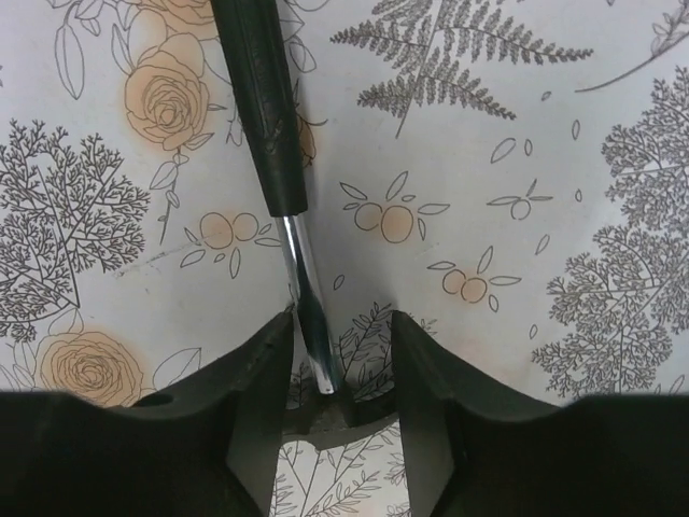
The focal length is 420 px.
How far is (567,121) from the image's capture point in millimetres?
132

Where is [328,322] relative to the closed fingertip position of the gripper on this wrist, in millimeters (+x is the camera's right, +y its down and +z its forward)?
(-4, 2, 3)

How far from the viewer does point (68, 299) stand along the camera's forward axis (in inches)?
5.91

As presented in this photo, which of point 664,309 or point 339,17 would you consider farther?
point 664,309

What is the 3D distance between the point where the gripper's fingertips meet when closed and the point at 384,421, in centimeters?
4.5

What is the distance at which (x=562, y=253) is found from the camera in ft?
0.476

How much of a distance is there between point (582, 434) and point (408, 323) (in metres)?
0.088

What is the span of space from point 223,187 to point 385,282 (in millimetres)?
63

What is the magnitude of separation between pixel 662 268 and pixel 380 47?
122 mm

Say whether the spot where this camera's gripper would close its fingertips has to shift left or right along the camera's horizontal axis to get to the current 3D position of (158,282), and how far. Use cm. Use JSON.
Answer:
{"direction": "left", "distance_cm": 6.4}

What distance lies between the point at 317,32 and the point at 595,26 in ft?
0.272

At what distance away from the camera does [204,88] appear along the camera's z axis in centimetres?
12.9

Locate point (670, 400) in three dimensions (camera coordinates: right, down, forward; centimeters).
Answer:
(2.6, 1.1, 3.4)

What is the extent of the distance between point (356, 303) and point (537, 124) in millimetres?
83

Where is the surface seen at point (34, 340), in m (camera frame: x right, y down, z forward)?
(-0.115, 0.029, 0.155)

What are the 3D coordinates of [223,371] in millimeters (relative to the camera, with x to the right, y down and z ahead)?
(-26, 23, 89)

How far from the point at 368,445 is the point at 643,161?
0.141 m

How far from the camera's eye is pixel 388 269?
147mm

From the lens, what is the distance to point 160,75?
12.8 cm

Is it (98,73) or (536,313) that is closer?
(98,73)

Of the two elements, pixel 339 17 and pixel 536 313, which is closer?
pixel 339 17

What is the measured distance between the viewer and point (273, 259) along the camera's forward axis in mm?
146

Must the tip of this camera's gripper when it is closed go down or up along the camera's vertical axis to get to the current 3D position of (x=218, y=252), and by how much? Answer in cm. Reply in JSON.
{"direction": "up", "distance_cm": 2.3}

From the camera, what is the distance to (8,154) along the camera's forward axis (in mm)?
135

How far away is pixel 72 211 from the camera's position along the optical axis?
14.1 centimetres
